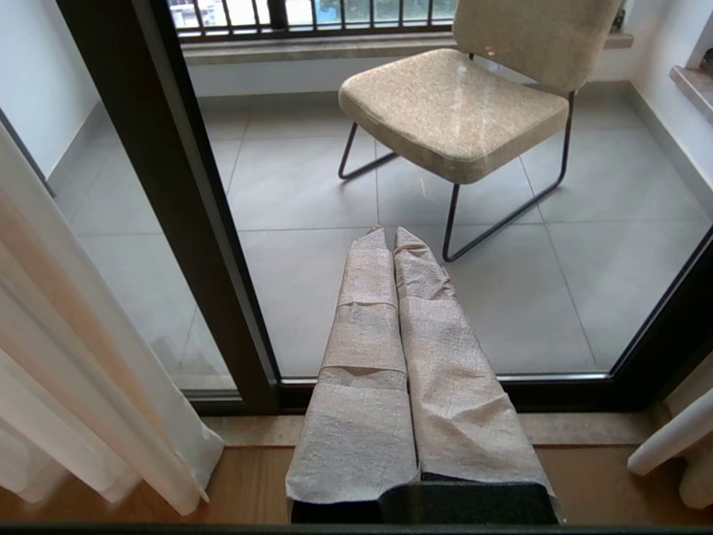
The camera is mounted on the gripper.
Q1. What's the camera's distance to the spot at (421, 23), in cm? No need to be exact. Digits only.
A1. 157

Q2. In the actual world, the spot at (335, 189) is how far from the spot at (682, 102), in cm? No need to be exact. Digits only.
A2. 104

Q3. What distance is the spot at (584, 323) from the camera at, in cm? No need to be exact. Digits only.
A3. 121

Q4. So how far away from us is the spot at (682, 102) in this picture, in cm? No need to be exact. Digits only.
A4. 140

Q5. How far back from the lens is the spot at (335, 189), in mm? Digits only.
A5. 1564

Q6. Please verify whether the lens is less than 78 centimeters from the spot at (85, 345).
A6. yes

